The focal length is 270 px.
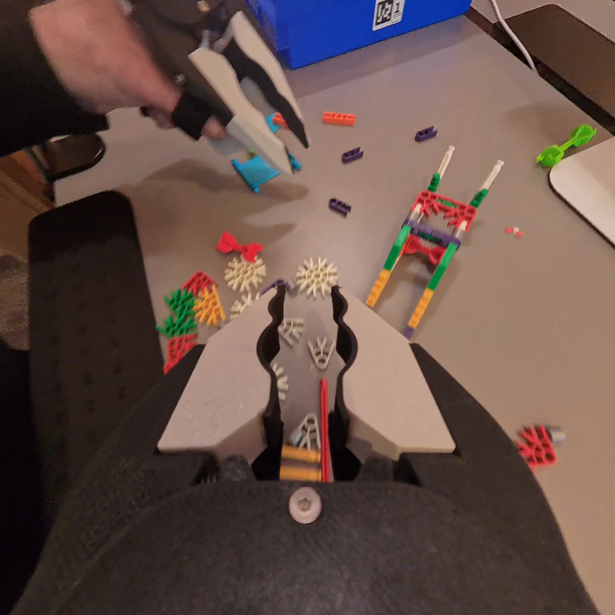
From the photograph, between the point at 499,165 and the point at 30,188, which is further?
the point at 30,188

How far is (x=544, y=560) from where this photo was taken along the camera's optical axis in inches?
1.77

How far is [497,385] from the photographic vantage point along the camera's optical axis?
20.8cm

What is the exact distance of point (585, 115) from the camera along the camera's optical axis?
12.12 inches

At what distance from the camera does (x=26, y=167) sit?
48.1 centimetres

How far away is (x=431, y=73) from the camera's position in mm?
355

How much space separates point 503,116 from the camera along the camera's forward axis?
0.317 metres

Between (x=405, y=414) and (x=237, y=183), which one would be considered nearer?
(x=405, y=414)

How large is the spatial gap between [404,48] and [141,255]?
0.430m

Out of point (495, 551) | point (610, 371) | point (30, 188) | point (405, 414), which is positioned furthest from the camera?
point (30, 188)

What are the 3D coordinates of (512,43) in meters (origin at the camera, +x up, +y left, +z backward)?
(0.346, -0.269, -0.371)

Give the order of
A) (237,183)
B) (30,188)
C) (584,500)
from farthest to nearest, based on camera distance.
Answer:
(30,188) > (237,183) > (584,500)

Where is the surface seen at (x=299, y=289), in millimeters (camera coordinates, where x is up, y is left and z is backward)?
(16, 7, -252)

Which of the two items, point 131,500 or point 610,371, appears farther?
point 610,371

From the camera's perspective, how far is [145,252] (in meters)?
0.281

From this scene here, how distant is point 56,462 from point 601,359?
0.408 meters

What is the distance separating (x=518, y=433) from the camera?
0.193m

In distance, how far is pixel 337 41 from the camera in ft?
1.202

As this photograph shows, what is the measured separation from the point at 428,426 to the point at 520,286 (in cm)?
23.4

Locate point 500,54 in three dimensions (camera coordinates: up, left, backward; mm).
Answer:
(321, -245, -358)

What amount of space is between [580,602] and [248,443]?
0.208 feet

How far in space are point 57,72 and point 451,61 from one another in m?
0.422

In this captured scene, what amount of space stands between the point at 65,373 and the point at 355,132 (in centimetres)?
37.1
